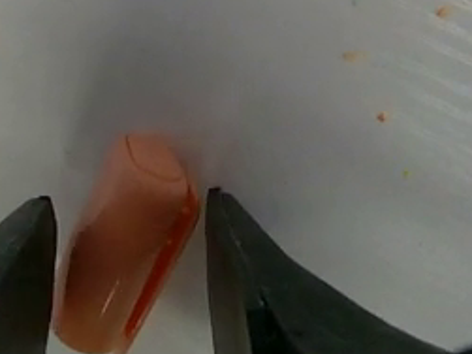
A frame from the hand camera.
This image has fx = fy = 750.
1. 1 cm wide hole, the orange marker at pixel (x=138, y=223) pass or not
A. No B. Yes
A. No
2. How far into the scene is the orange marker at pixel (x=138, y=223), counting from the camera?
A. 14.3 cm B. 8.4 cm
A. 14.3 cm
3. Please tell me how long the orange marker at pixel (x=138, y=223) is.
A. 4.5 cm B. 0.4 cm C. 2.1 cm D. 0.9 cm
A. 4.5 cm
